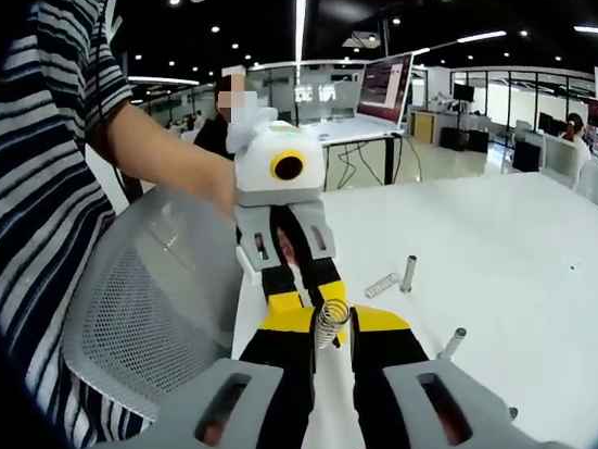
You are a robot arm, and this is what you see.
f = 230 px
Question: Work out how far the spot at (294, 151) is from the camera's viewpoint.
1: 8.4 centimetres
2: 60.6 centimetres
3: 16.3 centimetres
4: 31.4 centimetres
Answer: 3

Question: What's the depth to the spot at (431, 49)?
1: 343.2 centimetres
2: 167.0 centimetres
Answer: 1

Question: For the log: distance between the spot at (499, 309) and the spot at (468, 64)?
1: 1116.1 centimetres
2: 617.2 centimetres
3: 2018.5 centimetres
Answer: 2

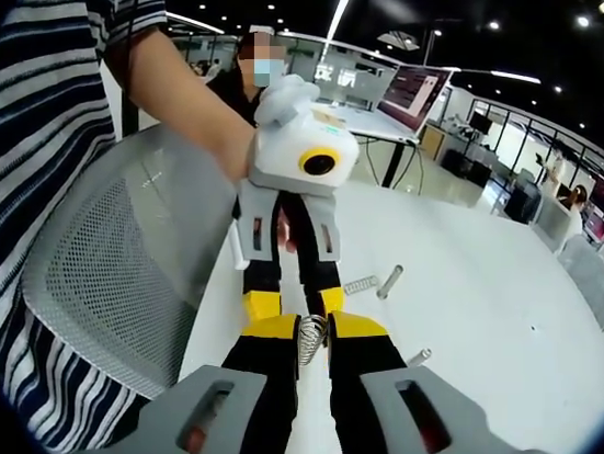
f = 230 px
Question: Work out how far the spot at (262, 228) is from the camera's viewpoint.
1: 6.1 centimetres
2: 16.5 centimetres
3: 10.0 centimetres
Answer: 2

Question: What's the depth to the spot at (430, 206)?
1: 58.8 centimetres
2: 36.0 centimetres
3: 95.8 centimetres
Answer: 1

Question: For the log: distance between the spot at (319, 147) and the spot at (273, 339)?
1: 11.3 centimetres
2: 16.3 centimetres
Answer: 1

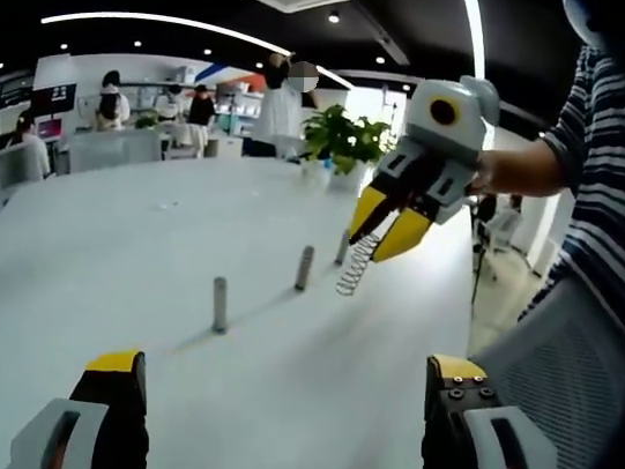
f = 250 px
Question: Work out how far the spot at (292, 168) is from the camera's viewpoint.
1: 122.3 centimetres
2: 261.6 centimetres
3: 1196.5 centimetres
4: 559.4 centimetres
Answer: 1

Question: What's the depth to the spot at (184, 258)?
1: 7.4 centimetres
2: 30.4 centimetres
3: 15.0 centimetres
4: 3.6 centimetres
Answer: 2

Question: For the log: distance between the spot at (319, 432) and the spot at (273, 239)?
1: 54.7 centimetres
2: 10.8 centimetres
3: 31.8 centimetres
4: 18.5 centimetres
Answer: 3

